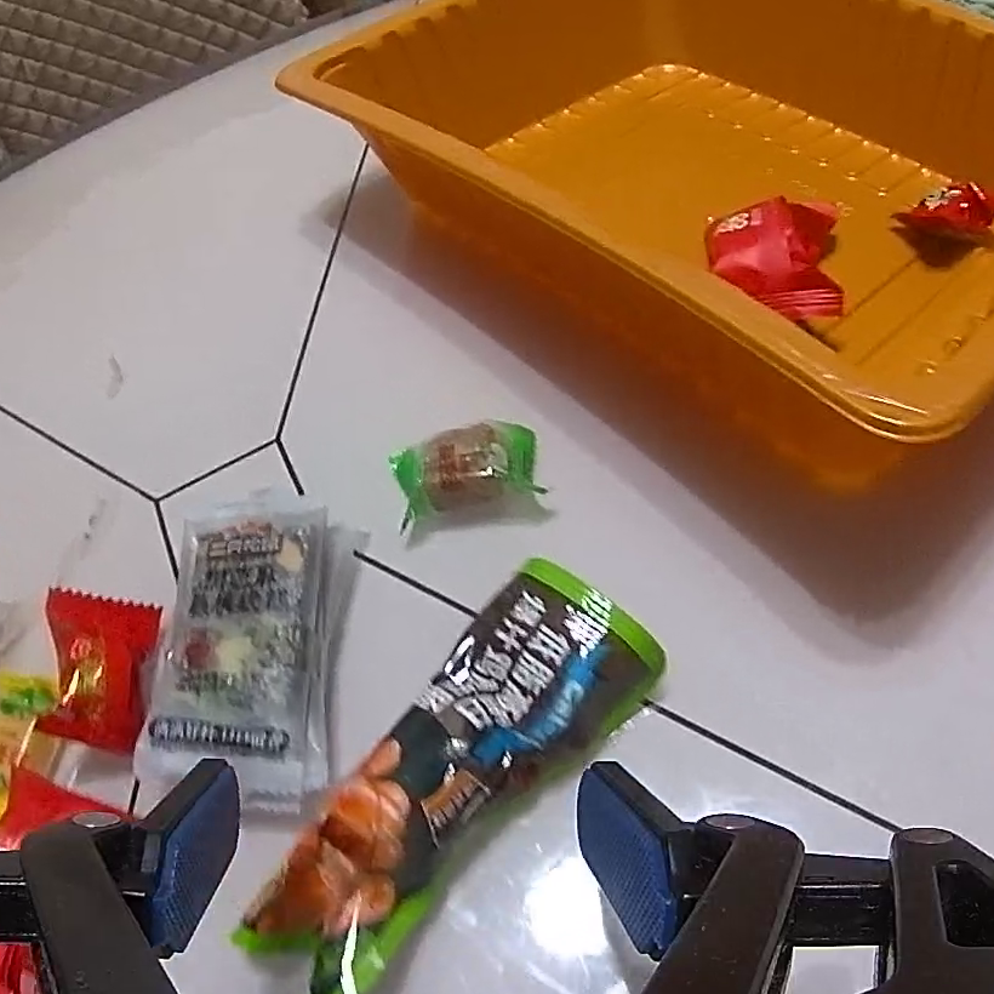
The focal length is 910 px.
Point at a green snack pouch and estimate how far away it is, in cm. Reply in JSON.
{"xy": [553, 667], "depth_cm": 19.9}
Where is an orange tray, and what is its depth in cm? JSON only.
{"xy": [573, 109], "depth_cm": 36.3}
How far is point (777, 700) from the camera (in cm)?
20.2
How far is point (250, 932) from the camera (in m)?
0.190
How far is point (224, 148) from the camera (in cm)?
42.7
